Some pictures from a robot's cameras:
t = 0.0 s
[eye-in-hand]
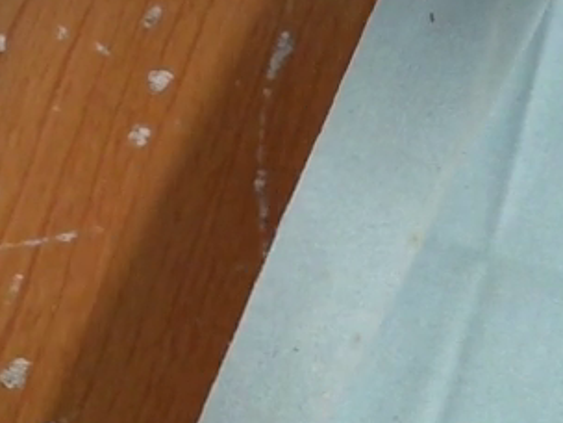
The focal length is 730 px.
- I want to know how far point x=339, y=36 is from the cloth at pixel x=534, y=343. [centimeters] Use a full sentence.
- The estimated distance from the cloth at pixel x=534, y=343 to point x=339, y=36 is 7.2 cm.
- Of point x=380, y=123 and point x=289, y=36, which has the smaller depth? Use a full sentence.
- Comparing how far point x=380, y=123 and point x=289, y=36 are from the camera, the nearer is point x=380, y=123.
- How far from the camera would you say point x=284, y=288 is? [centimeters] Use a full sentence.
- Looking through the camera, point x=284, y=288 is about 11.1 cm away.
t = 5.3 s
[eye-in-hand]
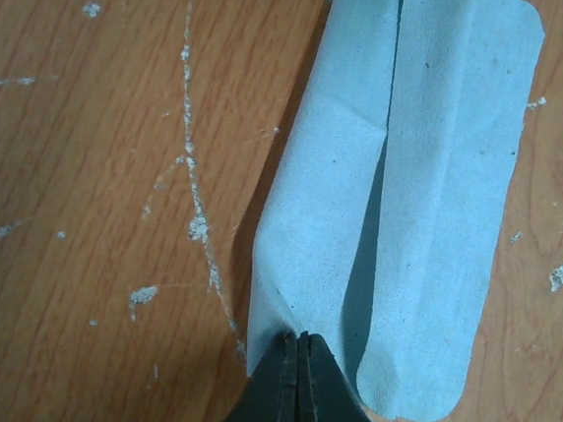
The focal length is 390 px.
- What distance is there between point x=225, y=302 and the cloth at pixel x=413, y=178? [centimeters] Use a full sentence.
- distance from point x=225, y=302 to the cloth at pixel x=413, y=178 is roughly 6.1 cm
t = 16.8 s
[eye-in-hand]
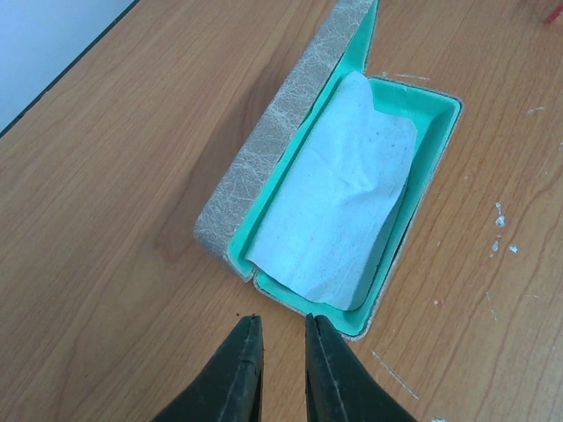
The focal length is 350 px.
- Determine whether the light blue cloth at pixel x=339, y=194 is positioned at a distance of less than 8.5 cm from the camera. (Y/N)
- N
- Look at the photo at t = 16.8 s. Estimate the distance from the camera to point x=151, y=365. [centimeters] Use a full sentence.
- Point x=151, y=365 appears at a camera distance of 19.3 cm.
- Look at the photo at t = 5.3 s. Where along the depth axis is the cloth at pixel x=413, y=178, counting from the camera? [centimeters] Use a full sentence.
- Along the camera's viewing axis, the cloth at pixel x=413, y=178 is 10.8 cm out.
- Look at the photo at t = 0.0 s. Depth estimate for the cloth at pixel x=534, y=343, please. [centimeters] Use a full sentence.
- The camera's distance to the cloth at pixel x=534, y=343 comes out to 14.1 cm.
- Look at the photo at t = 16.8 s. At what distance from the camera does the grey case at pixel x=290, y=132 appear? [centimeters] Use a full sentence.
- From the lens, the grey case at pixel x=290, y=132 is about 14.4 cm away.
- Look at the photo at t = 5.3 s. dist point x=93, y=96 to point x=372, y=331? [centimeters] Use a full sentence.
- The estimated distance from point x=372, y=331 to point x=93, y=96 is 9.4 cm.
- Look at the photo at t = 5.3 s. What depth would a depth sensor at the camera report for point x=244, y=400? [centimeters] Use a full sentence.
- Point x=244, y=400 lies at roughly 6.2 cm from the camera.
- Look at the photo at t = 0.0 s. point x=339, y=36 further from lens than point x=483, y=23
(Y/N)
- Y
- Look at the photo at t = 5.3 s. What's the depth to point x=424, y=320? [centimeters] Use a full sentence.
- Relative to the camera, point x=424, y=320 sits at a depth of 10.4 cm.
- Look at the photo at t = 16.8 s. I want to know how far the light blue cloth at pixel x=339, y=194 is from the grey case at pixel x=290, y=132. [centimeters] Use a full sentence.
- The direct distance between the light blue cloth at pixel x=339, y=194 and the grey case at pixel x=290, y=132 works out to 7.5 cm.
